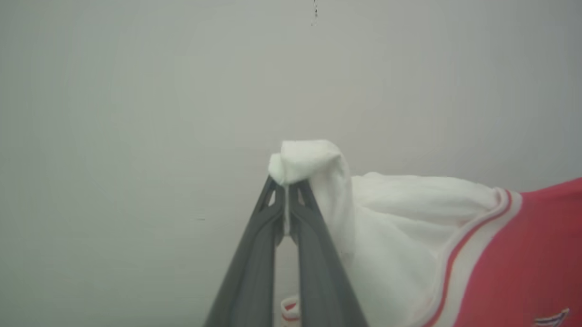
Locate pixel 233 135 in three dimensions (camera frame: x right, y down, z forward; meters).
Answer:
(-0.103, -0.050, 0.417)

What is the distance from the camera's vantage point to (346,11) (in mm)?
393

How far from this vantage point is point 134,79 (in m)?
0.373

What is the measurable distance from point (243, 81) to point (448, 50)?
400mm

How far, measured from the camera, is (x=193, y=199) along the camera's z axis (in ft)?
1.433

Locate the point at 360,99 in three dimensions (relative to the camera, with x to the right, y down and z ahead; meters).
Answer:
(0.131, -0.121, 0.432)

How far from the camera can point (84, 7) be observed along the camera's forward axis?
1.123ft

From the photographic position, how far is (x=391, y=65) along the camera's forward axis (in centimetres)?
42.3

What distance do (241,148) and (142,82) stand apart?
0.194 meters

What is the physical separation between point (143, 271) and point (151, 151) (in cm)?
24.6

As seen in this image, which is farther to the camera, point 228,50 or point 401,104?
point 401,104

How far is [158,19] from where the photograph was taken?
0.359 m

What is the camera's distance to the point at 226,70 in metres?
0.387

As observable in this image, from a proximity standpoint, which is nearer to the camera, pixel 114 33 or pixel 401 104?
pixel 114 33

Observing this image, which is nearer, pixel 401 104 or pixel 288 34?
pixel 288 34

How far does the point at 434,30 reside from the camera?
42.3cm

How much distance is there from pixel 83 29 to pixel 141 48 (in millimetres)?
92
